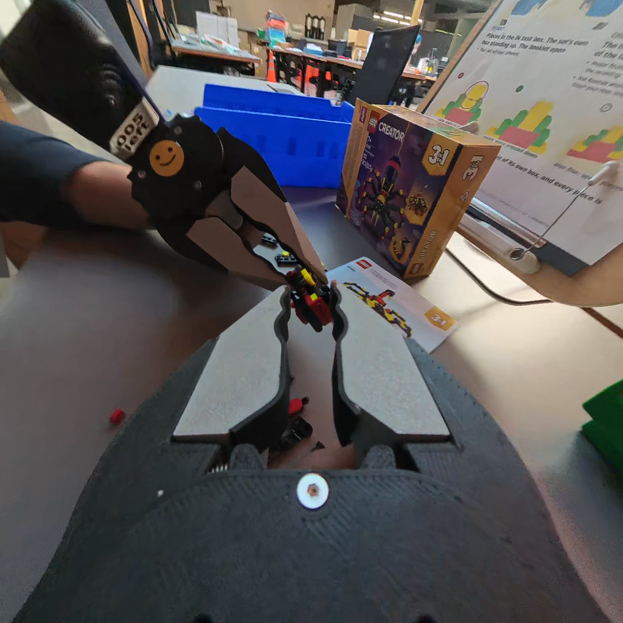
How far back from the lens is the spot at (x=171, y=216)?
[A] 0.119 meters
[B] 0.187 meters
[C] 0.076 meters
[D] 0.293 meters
B
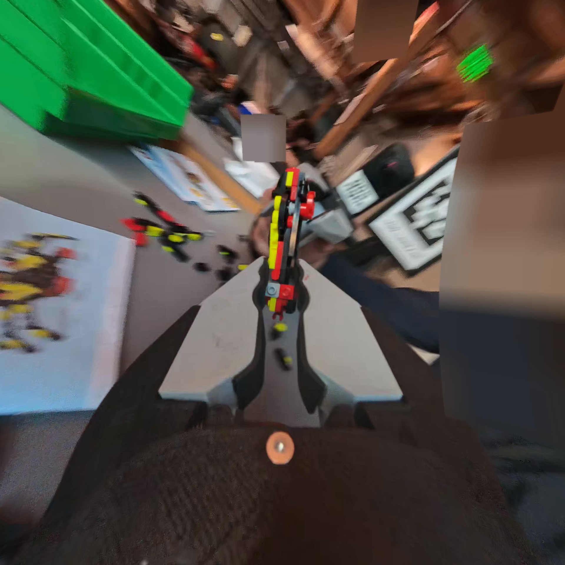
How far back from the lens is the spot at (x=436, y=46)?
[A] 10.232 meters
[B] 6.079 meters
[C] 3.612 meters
C
